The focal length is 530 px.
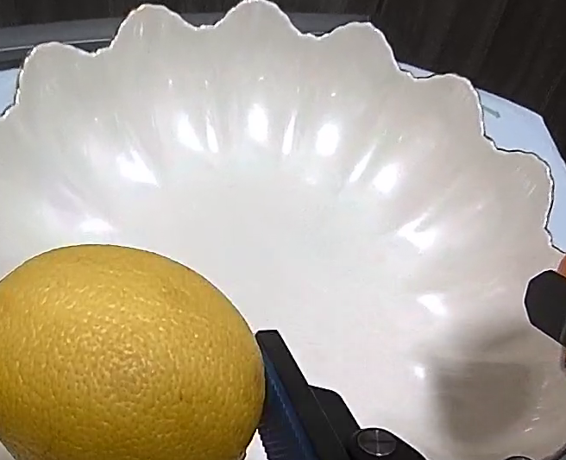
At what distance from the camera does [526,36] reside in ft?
1.971

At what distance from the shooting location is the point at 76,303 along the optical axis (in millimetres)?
88

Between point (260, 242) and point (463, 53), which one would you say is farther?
point (463, 53)

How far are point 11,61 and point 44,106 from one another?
9.69 inches

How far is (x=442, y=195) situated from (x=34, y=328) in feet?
0.764

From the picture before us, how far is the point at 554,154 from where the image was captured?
346 millimetres

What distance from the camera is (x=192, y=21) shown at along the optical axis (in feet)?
1.474

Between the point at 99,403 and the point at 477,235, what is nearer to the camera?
the point at 99,403

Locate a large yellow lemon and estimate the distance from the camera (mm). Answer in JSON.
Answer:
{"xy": [114, 377], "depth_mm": 83}

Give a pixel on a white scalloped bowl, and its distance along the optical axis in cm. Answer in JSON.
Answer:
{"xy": [295, 170], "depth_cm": 28.5}

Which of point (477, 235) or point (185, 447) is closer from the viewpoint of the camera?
point (185, 447)

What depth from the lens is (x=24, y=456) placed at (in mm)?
86

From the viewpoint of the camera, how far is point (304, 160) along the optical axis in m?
0.287

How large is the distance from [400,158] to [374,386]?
0.396ft

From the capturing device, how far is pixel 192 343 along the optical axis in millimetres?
91

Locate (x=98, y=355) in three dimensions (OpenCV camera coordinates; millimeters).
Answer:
(-30, 21, 84)

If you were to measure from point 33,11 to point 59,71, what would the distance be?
0.231 meters

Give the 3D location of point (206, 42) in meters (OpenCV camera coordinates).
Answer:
(-0.037, -0.098, 0.266)

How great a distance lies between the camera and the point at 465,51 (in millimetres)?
592
